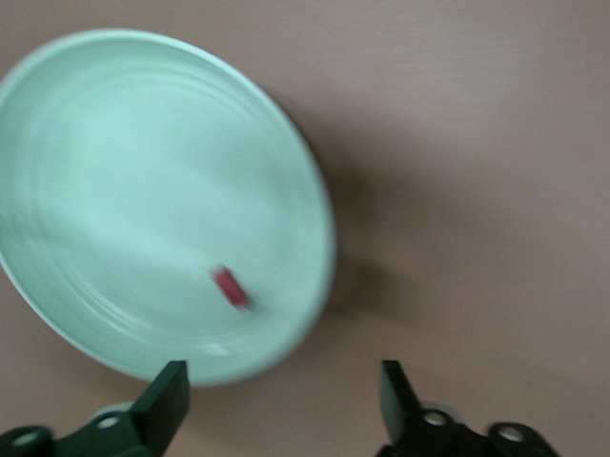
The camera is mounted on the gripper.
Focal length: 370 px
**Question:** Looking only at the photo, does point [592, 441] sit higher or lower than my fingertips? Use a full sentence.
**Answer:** In the photo, point [592, 441] appears lower than the fingertips.

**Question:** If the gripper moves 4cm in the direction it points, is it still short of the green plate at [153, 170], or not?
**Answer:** yes

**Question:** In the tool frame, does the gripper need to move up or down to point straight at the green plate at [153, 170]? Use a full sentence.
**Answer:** In the gripper's own frame, the vertical direction toward the green plate at [153, 170] is up.

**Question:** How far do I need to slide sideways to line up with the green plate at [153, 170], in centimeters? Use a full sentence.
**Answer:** Seen from the wrist camera, the green plate at [153, 170] is offset from the fingertips by 7.8cm to the left.

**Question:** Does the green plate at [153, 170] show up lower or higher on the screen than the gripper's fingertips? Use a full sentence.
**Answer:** The green plate at [153, 170] is higher in the frame.

